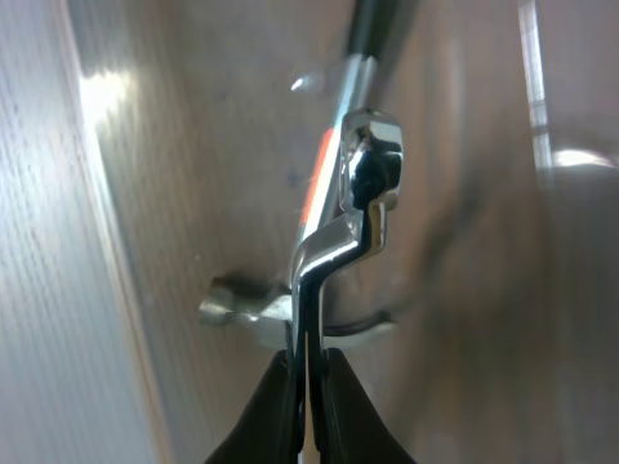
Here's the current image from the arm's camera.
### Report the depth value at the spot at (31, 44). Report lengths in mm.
143

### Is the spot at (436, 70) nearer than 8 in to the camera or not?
yep

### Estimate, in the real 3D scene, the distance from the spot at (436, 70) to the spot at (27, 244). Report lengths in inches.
6.4

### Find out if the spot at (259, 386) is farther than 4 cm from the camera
yep

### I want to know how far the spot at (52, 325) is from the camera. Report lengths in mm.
158

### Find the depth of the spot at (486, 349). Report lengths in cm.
16.6

